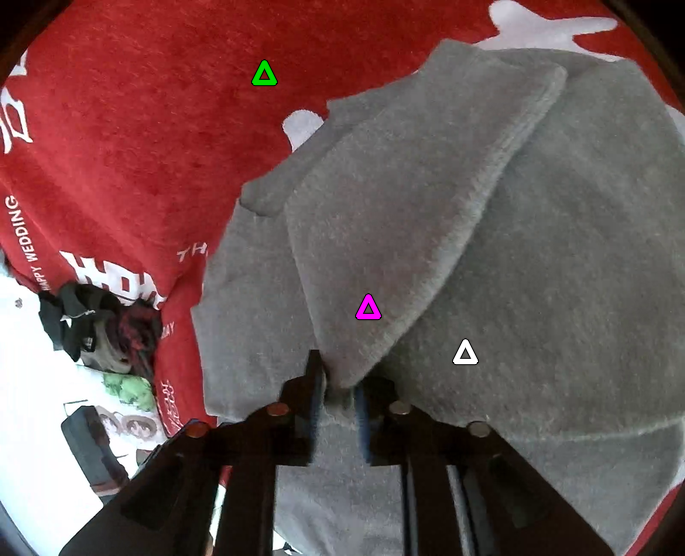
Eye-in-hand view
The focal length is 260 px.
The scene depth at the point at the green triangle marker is 12.4 cm.
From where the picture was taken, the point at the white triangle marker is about 10.5 cm away.
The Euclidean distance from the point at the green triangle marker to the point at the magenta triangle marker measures 16.3 cm.
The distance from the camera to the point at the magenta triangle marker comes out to 12.0 cm.
